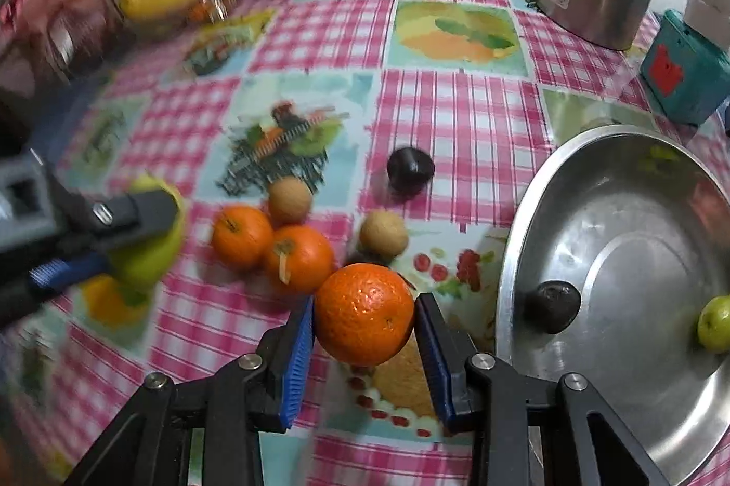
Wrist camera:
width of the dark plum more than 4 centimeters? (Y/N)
N
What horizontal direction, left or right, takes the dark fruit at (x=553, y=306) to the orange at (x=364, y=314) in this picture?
Left
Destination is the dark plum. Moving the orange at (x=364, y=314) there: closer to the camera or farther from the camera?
Farther
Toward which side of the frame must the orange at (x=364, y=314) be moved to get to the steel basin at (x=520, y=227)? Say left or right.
Right
